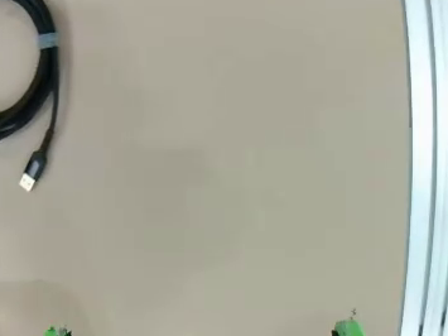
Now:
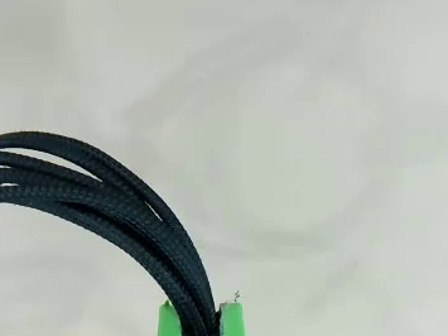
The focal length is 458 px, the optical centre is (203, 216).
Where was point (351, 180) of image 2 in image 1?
[218, 11]
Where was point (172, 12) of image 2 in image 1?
out of view
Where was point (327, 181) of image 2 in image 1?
[196, 13]
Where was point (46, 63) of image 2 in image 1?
out of view
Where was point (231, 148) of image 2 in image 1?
out of view
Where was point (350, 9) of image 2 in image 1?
out of view
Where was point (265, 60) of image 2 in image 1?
out of view
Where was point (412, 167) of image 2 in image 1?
out of view
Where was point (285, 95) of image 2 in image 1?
out of view
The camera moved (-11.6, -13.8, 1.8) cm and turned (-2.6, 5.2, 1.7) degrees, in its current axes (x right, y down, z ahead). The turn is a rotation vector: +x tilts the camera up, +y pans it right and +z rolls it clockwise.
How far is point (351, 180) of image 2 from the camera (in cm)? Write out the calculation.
Same point in image 1: (218, 11)
Lens distortion: too large to triangulate
Depth by eye ~ 28.2 cm
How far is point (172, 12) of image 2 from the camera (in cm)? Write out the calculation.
Same point in image 1: out of view, so can't triangulate
Depth by eye ~ 24.6 cm
